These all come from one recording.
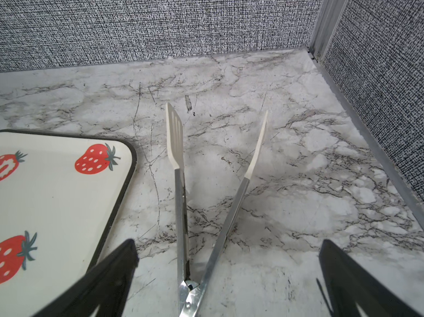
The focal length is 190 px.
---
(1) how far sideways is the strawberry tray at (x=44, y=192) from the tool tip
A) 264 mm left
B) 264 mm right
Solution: A
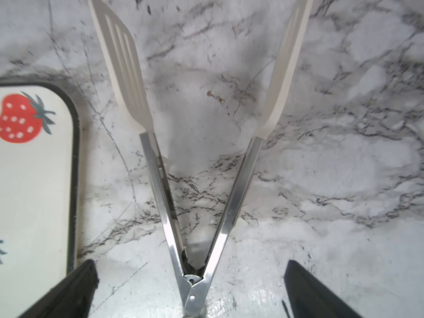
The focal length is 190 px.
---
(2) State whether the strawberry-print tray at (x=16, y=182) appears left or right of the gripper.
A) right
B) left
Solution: B
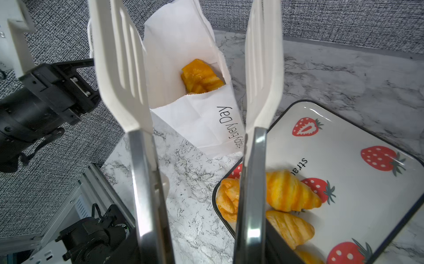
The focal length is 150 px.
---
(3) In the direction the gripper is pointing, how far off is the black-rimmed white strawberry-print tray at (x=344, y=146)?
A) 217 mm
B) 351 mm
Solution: A
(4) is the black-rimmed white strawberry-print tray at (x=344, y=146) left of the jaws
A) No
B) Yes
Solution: A
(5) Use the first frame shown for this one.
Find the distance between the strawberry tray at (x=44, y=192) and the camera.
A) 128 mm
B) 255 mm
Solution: B
